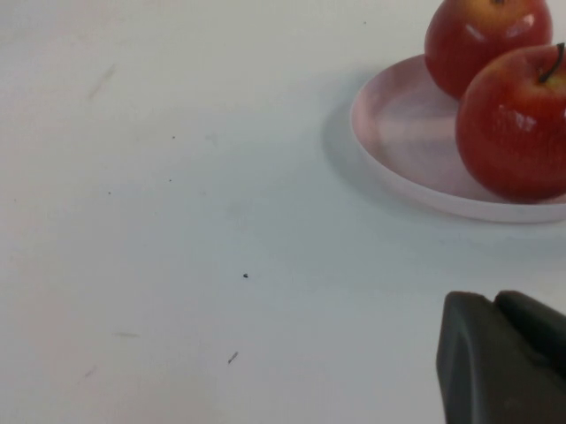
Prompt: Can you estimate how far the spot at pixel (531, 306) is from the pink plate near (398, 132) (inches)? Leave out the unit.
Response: 10.9

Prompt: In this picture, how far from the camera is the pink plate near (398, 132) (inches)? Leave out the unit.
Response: 14.5

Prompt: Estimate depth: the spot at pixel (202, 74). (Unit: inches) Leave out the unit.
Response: 18.1

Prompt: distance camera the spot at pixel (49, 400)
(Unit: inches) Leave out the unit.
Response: 9.5

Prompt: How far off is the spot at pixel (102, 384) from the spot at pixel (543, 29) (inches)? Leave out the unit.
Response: 12.7

